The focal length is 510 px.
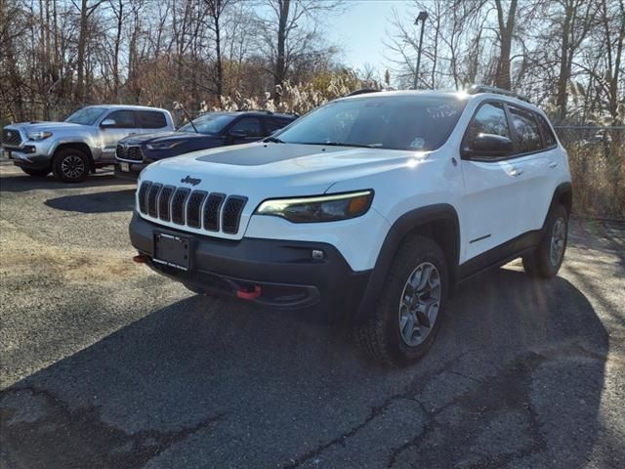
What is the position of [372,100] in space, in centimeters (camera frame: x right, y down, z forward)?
(51, -114, 432)

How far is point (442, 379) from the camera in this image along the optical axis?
3150mm

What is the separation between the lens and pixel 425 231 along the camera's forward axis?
128 inches

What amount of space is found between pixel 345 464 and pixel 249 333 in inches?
58.7

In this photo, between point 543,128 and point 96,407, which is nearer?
point 96,407

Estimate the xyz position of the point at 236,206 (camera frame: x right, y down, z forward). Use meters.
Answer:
(-0.41, -0.15, 2.78)

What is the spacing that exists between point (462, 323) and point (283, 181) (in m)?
2.08

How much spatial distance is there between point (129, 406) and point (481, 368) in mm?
2157

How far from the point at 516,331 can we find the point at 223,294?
2.35 meters

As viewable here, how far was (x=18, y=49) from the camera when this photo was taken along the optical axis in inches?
773

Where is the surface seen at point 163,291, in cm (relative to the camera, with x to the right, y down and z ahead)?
(-129, 49, 442)

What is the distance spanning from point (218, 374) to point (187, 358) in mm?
300

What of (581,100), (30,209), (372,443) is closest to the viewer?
(372,443)

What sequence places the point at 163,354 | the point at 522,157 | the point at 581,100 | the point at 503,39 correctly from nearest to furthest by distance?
the point at 163,354 → the point at 522,157 → the point at 581,100 → the point at 503,39

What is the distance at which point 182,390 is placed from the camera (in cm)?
292

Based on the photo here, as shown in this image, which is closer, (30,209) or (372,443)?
(372,443)

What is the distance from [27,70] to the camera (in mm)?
20609

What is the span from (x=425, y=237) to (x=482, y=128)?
1.25 m

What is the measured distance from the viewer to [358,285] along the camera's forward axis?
2.72 meters

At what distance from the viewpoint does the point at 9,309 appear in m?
3.88

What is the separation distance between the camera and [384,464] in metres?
2.34

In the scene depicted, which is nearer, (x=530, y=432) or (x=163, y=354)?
(x=530, y=432)

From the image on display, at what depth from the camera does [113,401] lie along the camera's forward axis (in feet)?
9.11
